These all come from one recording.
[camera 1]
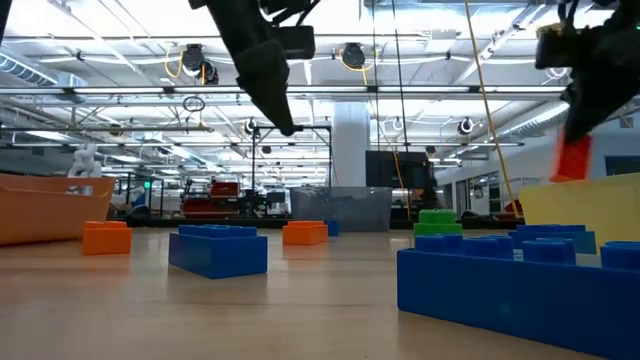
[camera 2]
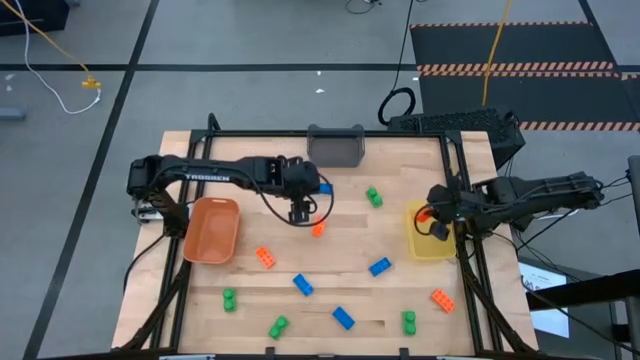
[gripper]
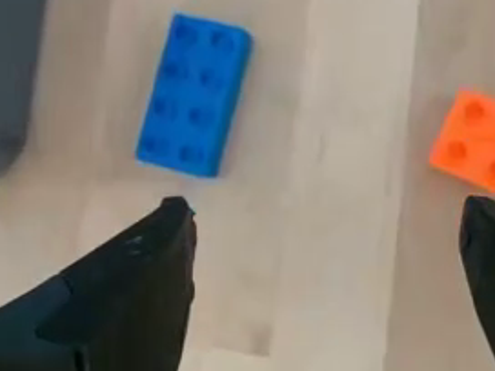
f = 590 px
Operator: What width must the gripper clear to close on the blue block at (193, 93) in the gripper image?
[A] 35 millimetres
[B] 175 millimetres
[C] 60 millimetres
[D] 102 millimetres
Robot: A
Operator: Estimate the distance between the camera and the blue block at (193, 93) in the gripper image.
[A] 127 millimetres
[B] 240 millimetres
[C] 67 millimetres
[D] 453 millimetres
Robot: B
